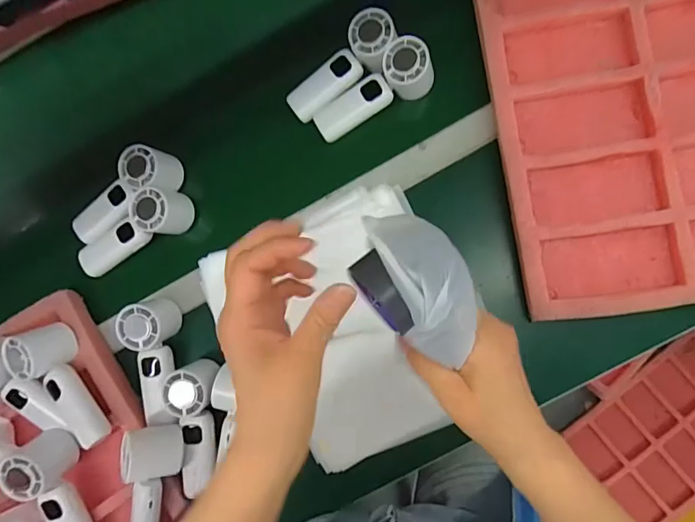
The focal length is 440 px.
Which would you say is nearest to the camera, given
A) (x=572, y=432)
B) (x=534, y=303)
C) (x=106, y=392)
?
(x=534, y=303)

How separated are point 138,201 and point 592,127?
1.766 ft

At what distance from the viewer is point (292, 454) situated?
0.883ft

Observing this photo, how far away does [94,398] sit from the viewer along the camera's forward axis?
0.54m

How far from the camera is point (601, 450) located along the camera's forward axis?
1.14 meters

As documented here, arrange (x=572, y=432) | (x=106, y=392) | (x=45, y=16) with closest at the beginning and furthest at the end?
(x=106, y=392)
(x=45, y=16)
(x=572, y=432)

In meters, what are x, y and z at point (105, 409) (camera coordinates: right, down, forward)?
(-0.288, 0.177, 0.537)

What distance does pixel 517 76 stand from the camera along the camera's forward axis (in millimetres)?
507

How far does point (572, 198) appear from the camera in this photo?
0.49m

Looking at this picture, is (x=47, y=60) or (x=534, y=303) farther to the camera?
(x=47, y=60)

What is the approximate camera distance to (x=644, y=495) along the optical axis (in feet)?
3.67

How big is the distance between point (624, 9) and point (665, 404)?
1.04m

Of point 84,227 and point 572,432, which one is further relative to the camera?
point 572,432

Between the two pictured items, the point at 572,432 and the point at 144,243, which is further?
the point at 572,432

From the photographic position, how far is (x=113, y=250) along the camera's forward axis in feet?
1.85

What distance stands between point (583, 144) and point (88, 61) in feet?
2.20

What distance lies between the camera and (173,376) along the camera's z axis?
50.9 cm

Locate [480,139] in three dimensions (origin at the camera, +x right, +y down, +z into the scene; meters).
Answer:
(0.159, -0.144, 0.519)

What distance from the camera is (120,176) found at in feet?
1.82

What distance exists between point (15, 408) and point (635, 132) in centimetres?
78.8

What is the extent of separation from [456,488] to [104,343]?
48.1cm

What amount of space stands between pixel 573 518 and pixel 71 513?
53.1cm

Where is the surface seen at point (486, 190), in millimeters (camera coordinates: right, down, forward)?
(179, -91, 559)
